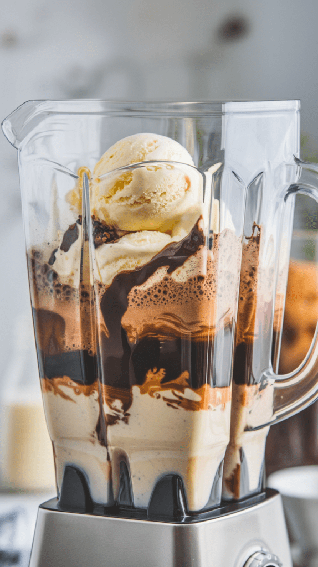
Ignore everything else; how wide is the vanilla ice cream scoop @ [145, 184], in centimetres?
Answer:
5.7 cm.
